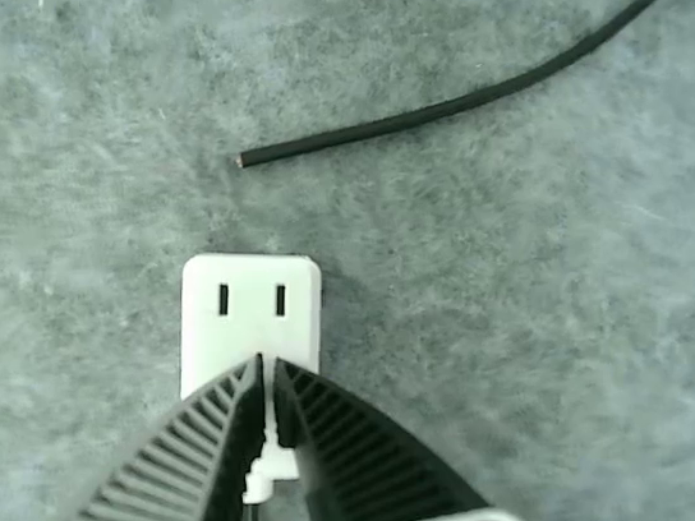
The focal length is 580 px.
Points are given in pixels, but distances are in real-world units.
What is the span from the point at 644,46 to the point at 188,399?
0.14 metres

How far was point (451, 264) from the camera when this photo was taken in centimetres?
14.7

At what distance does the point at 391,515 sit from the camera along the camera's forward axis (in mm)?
82

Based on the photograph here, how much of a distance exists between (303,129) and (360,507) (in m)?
0.09

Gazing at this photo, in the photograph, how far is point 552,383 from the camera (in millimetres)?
151

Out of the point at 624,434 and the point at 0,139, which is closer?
the point at 0,139

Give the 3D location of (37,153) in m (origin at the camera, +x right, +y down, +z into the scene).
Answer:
(-0.073, -0.025, 0.134)

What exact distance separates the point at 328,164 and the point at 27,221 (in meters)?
0.07

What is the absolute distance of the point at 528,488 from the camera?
15.1cm

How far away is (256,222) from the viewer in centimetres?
14.1

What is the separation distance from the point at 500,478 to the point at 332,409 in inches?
2.57

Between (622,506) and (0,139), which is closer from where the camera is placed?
(0,139)

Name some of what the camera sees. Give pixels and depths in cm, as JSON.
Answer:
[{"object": "outlet", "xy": [251, 309], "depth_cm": 12.7}]

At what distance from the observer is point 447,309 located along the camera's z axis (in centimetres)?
14.7

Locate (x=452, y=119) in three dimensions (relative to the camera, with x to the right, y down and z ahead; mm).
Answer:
(26, -35, 146)

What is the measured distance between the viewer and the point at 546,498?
15.1 cm

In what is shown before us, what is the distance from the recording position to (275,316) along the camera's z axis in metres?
0.13
